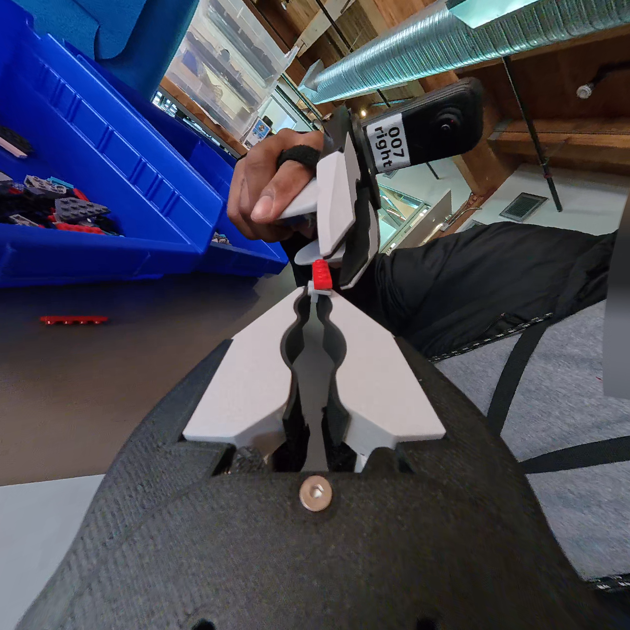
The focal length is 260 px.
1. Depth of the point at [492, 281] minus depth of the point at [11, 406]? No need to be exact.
22 cm.
